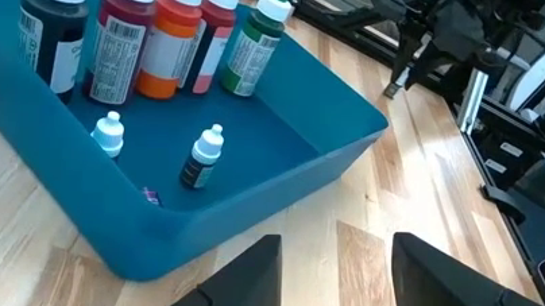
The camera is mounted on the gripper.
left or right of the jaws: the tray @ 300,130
Left, that's it.

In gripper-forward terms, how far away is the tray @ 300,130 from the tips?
326 mm in the pointing direction.

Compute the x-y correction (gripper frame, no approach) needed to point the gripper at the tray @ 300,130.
It's 13 mm left and 46 mm down in the gripper's frame.

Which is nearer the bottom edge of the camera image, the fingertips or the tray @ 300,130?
The fingertips are nearer the bottom of the camera image than the tray @ 300,130.

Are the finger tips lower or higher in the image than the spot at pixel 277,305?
The finger tips are higher in the image.

